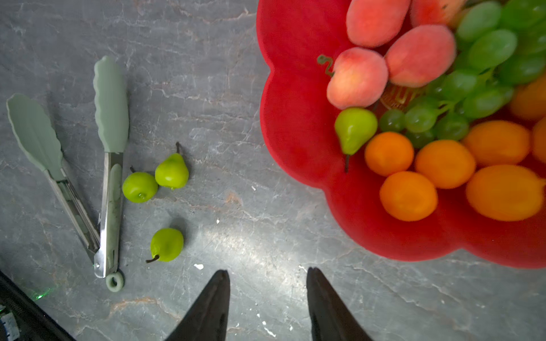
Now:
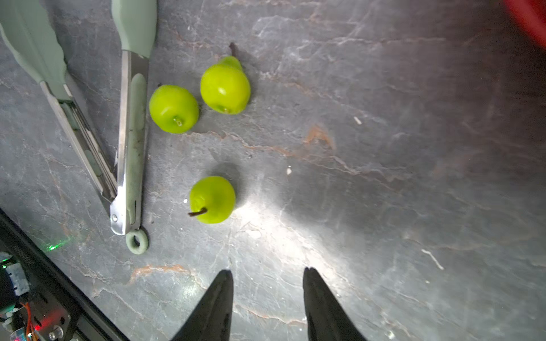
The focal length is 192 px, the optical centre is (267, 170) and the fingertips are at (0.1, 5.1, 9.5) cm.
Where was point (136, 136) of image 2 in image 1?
[114, 204]
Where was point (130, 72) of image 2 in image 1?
[109, 165]
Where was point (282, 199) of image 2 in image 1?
[215, 240]
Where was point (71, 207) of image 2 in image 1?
[60, 259]
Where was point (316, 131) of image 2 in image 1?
[231, 195]
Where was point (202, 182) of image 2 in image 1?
[159, 235]
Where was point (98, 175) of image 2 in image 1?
[85, 233]
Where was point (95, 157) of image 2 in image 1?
[83, 219]
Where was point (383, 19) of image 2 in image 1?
[259, 132]
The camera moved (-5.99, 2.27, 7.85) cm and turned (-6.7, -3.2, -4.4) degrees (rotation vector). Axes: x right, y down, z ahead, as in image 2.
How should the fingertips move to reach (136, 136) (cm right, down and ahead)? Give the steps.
In image 1: (114, 204)
Lens distortion: small, but non-square pixels can throw off triangulation
Depth ≈ 15.0 cm
Right of the camera ≈ -10.3 cm
Down from the camera ≈ -2.5 cm
Offset = (right, down, depth) - fingertips = (-10.3, -2.5, 15.0) - (0.1, 5.1, 9.5) = (-10.4, -7.6, 5.5) cm
Between the fingers? no
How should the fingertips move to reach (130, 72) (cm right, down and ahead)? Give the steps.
In image 1: (109, 165)
Lens distortion: small, but non-square pixels can throw off triangulation
Depth ≈ 13.7 cm
Right of the camera ≈ -9.9 cm
Down from the camera ≈ -6.5 cm
Offset = (right, down, depth) - fingertips = (-9.9, -6.5, 13.7) - (0.1, 5.1, 9.5) = (-10.0, -11.6, 4.2) cm
Between the fingers? no
